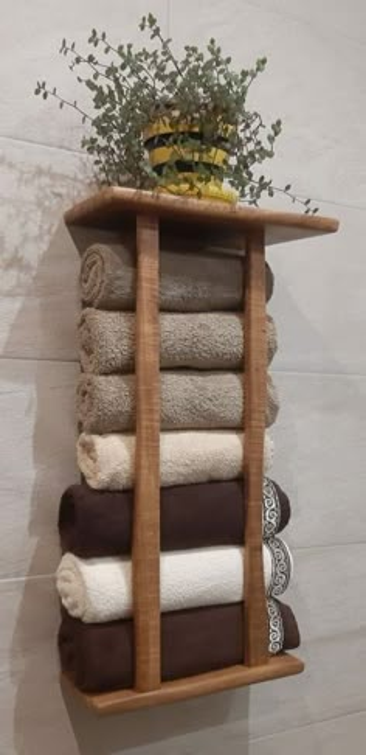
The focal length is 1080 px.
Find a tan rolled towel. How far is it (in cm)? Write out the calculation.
Pixel: (176, 401)
Edge pixels: (76, 403), (276, 400)
Size in pixels = sqrt((276 - 76)**2 + (403 - 400)**2) = 200 px
Real size ~ 29.2 cm
Distance from the camera = focal length * real size / size in pixels = 1080 * 29.2 / 200 = 157.7 cm
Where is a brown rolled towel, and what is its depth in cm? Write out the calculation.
Pixel: (177, 643)
Edge pixels: (62, 659), (295, 625)
Size in pixels = sqrt((295 - 62)**2 + (659 - 625)**2) = 235 px
Real size ~ 34.0 cm
Distance from the camera = focal length * real size / size in pixels = 1080 * 34.0 / 235 = 156.3 cm
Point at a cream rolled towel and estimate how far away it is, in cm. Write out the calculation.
Pixel: (177, 581)
Edge pixels: (59, 591), (289, 566)
Size in pixels = sqrt((289 - 59)**2 + (591 - 566)**2) = 231 px
Real size ~ 33.4 cm
Distance from the camera = focal length * real size / size in pixels = 1080 * 33.4 / 231 = 156.2 cm
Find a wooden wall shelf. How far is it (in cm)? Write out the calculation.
Pixel: (149, 431)
Edge pixels: (191, 696), (196, 202)
Size in pixels = sqrt((196 - 191)**2 + (696 - 202)**2) = 494 px
Real size ~ 70.2 cm
Distance from the camera = focal length * real size / size in pixels = 1080 * 70.2 / 494 = 153.5 cm
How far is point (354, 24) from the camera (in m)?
1.981
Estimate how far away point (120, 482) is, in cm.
154.1
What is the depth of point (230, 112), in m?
1.550
